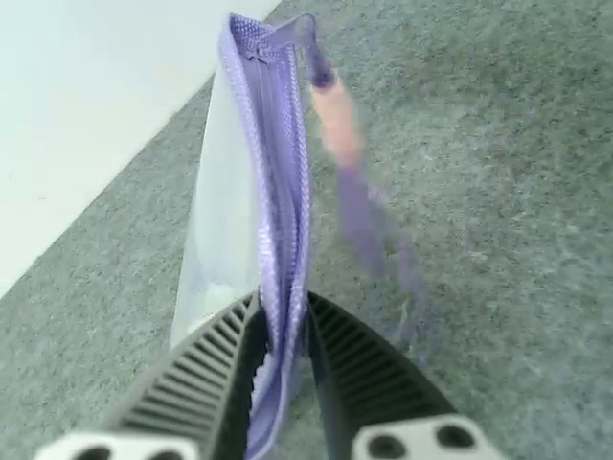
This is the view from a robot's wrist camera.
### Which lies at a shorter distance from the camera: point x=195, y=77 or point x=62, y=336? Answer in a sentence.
Weighing point x=195, y=77 against point x=62, y=336 for camera distance, the nearer is point x=62, y=336.

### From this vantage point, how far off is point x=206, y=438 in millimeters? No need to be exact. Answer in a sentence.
The distance from the camera to point x=206, y=438 is 76 mm.

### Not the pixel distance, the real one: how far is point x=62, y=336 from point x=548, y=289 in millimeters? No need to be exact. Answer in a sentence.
The vector from point x=62, y=336 to point x=548, y=289 has a length of 361 mm.

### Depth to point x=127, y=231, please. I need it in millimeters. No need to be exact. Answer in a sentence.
Point x=127, y=231 sits 410 mm from the camera.

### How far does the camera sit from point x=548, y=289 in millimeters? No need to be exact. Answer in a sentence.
The depth of point x=548, y=289 is 223 mm.

